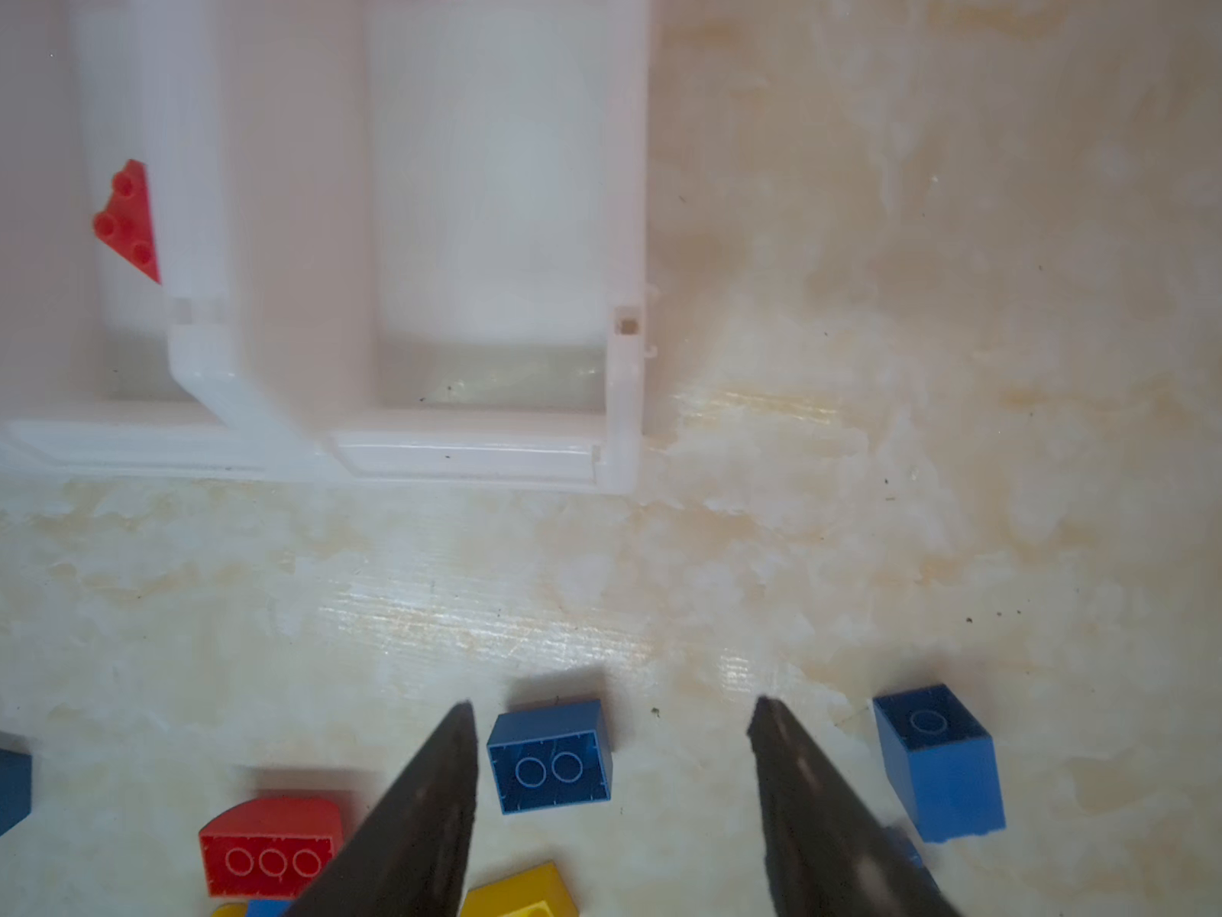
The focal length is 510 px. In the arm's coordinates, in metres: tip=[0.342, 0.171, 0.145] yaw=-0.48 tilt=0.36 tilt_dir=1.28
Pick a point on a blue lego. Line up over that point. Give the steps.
Blue lego: pixel (547, 766)
Going straight down, the gripper lands at: (628, 528)
Gap right in the image ≈ -0.034 m
Gap up in the image ≈ -0.093 m
Image right, in the arm's axes = (cos(yaw), sin(yaw)) = (cos(-0.48), sin(-0.48)) = (0.887, -0.462)
Image up, in the arm's axes = (-sin(yaw), cos(yaw)) = (0.462, 0.887)
Move = gap right × image right + gap up × image up = -0.034 × (0.887, -0.462) + (-0.093) × (0.462, 0.887) = (-0.073, -0.067) m
Target = tip + move = (0.342, 0.171) + (-0.073, -0.067) = (0.269, 0.104) m
Distance to move = √((-0.073)² + (-0.067)²) = 0.099 m
Lined up before the move (within 0.02 m)? 0.099 ≥ 0.02, so no
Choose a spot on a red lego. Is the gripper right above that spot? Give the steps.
Red lego: pixel (127, 223)
Going straight down, the gripper lands at: (628, 528)
Gap right in the image ≈ -0.186 m
Gap up in the image ≈ 0.114 m
Image right, in the arm's axes = (cos(yaw), sin(yaw)) = (cos(-0.48), sin(-0.48)) = (0.887, -0.462)
Image up, in the arm's axes = (-sin(yaw), cos(yaw)) = (0.462, 0.887)
Move = gap right × image right + gap up × image up = -0.186 × (0.887, -0.462) + 0.114 × (0.462, 0.887) = (-0.112, 0.187) m
Target = tip + move = (0.342, 0.171) + (-0.112, 0.187) = (0.230, 0.358) m
Distance to move = √((-0.112)² + 0.187²) = 0.218 m
Lined up (within 0.02 m)? 0.218 ≥ 0.02, so no
